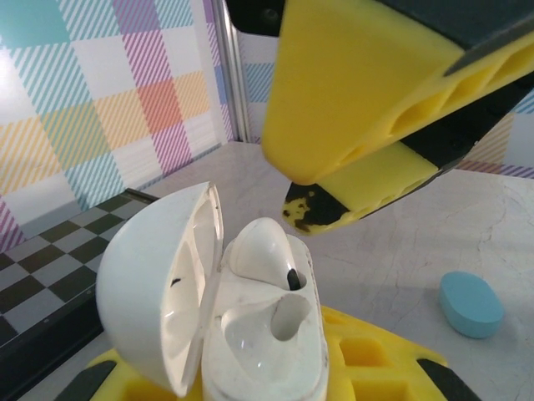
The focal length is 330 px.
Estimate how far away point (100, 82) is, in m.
0.538
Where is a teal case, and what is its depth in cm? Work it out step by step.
Location: (471, 303)
Edge pixels: (447, 319), (491, 288)
Size in pixels = √((491 - 447)² + (319 - 288)²) = 54 px
Real size ≈ 4.8 cm
Distance from the camera = focal length × real size / size in pixels = 330 × 4.8 / 54 = 29.3 cm
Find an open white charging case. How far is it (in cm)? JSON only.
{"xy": [259, 355], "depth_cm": 5.3}
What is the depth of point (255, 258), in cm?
6.8
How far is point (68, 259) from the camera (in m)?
0.364
